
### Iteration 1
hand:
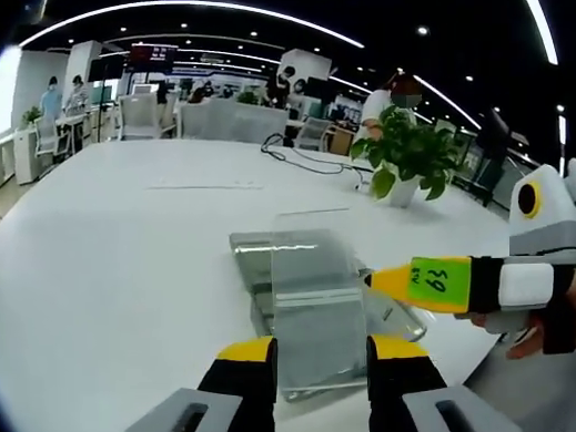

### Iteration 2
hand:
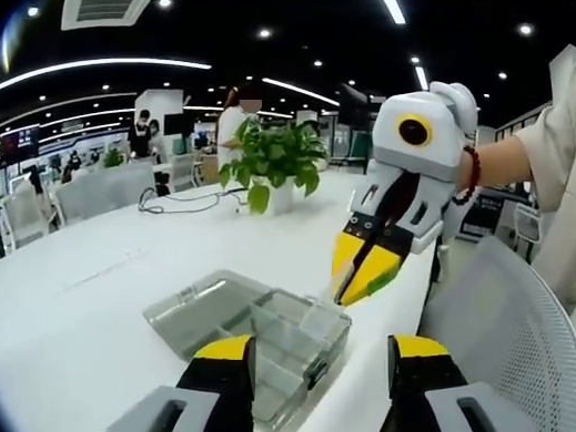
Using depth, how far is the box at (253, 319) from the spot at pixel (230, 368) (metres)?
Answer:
0.209 m
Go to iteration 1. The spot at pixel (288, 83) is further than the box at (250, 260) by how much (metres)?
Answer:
3.432 m
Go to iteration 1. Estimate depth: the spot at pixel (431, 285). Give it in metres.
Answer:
0.090 m
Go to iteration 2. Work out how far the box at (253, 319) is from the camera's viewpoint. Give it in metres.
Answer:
0.272 m
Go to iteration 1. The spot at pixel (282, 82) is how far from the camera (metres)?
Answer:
3.687 m
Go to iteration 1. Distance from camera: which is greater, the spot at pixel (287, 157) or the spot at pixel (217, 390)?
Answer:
the spot at pixel (287, 157)
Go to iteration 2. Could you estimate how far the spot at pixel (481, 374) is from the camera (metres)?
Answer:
0.118 m
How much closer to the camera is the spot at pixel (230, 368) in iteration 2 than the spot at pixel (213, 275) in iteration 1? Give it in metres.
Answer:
0.213 m
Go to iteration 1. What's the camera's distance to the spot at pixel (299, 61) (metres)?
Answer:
4.602 m
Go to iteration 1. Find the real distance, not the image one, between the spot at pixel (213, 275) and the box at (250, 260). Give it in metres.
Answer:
0.054 m
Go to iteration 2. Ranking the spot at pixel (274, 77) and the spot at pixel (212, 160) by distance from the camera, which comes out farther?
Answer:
the spot at pixel (274, 77)
